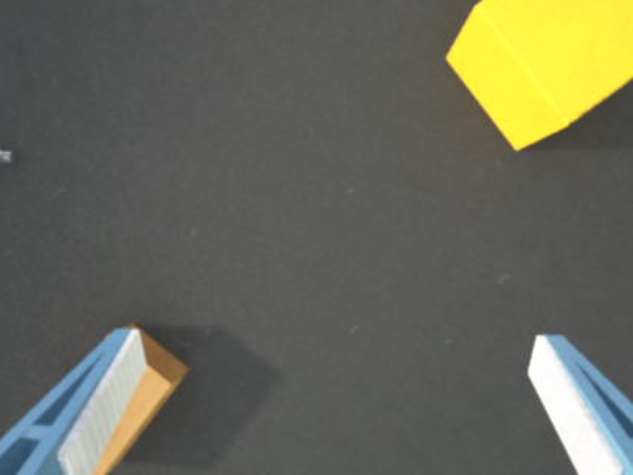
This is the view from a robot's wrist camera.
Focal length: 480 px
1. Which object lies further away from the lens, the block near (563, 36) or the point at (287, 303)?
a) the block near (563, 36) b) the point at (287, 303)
b
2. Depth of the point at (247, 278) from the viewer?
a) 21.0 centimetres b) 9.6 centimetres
a
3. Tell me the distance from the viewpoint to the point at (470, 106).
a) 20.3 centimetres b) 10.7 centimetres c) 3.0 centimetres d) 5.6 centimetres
a
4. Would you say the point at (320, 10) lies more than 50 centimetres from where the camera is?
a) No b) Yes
a
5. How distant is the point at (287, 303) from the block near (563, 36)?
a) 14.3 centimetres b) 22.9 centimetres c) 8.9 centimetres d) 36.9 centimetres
a
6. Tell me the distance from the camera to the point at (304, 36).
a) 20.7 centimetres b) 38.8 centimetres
a
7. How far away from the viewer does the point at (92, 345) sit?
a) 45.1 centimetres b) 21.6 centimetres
b
